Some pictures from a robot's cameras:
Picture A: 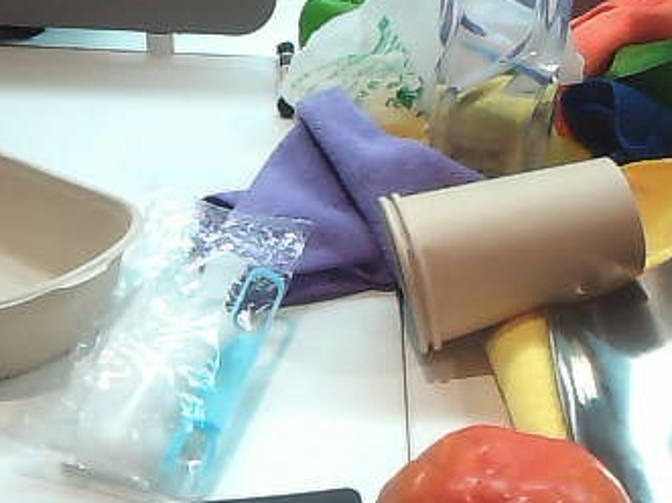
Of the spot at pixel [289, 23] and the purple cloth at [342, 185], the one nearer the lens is the purple cloth at [342, 185].
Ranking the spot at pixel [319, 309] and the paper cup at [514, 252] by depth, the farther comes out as the spot at pixel [319, 309].
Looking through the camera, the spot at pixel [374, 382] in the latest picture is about 394 mm away.
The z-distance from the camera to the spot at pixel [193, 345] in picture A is 363 mm.
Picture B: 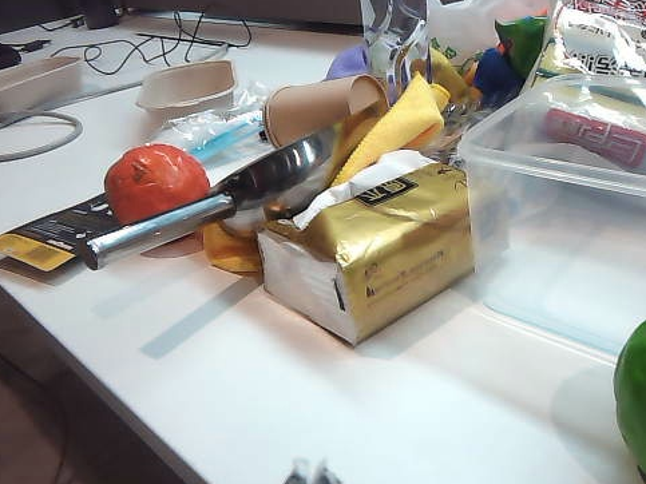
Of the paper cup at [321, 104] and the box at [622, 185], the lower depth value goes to the box.
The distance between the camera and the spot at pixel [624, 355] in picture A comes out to 359 mm.
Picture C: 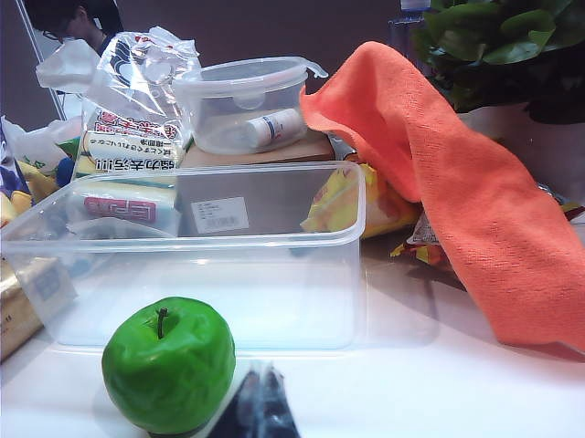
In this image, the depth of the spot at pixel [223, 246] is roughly 266 mm.
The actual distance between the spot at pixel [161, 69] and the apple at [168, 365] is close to 442 mm.
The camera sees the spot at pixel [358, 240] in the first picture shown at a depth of 449 mm.
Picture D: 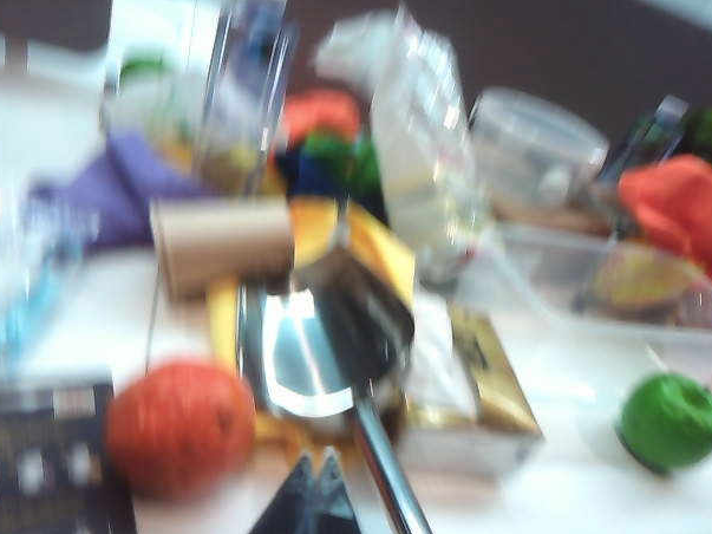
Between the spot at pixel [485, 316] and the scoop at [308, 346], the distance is 164 mm.
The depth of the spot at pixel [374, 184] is 560 mm.
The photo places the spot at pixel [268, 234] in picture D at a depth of 409 mm.
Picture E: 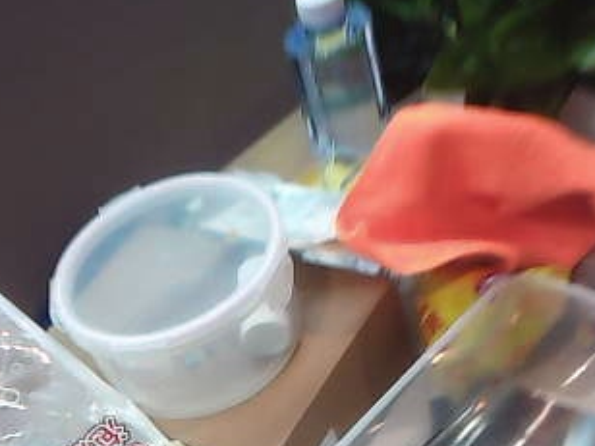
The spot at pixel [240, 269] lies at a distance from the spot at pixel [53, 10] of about 259 mm.
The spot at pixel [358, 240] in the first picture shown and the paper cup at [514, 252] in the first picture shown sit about 98 mm from each other.
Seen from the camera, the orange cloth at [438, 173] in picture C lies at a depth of 309 mm.
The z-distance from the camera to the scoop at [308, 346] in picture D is 368 mm.
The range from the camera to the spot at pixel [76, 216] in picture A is 436 mm.
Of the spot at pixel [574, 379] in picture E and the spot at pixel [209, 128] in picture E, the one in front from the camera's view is the spot at pixel [574, 379] in picture E.
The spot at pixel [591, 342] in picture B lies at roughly 317 mm from the camera.
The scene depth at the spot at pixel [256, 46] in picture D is 419 mm.
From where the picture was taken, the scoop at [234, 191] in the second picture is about 415 mm away.
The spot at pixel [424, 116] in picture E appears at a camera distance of 540 mm.
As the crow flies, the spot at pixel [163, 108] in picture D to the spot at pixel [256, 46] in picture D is 176 mm.
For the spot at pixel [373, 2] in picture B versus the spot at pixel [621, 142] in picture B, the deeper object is the spot at pixel [373, 2] in picture B.
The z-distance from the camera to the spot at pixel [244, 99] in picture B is 687 mm.
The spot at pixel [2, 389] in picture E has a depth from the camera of 514 mm.
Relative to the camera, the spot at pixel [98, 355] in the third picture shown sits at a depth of 337 mm.
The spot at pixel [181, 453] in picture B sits 303 mm from the camera.
